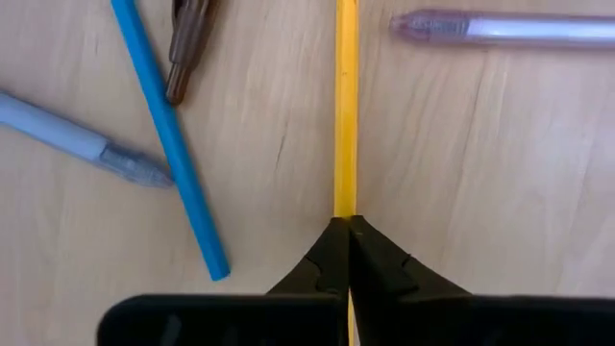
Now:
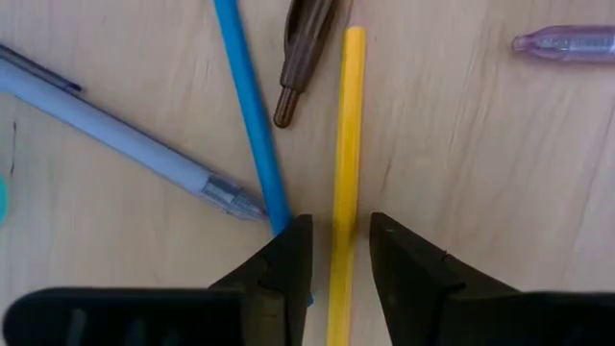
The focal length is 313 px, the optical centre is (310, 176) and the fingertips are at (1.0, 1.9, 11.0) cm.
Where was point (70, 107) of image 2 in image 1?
out of view
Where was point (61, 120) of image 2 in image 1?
out of view
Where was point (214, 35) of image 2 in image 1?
[104, 7]
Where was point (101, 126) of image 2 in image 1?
out of view
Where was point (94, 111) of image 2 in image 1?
out of view
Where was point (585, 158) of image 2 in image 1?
[457, 133]
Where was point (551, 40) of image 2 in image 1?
[421, 22]
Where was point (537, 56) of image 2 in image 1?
[411, 36]
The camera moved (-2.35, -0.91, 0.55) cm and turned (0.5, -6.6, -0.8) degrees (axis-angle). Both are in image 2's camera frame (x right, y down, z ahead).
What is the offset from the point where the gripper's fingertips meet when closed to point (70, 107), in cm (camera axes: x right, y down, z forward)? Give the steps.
Match in image 1: out of view, so can't triangulate
Depth ~ 10.5 cm
Right of the camera ~ -8.2 cm
Down from the camera ~ -2.4 cm
From the fingertips = (right, down, depth) - fingertips = (-8.2, -2.4, 10.5) - (1.0, 1.9, 11.0) = (-9.2, -4.3, -0.5) cm
Between the fingers? no
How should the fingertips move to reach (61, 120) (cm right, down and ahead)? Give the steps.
Match in image 1: out of view, so can't triangulate
Depth ~ 10.8 cm
Right of the camera = (x - centre x) * depth / focal length = (61 - 310) * 10.8 / 313 = -8.6 cm
Down from the camera = (y - centre y) * depth / focal length = (120 - 176) * 10.8 / 313 = -1.9 cm
From the fingertips = (right, down, depth) - fingertips = (-8.6, -1.9, 10.8) - (1.0, 1.9, 11.0) = (-9.6, -3.8, -0.2) cm
Between the fingers? no
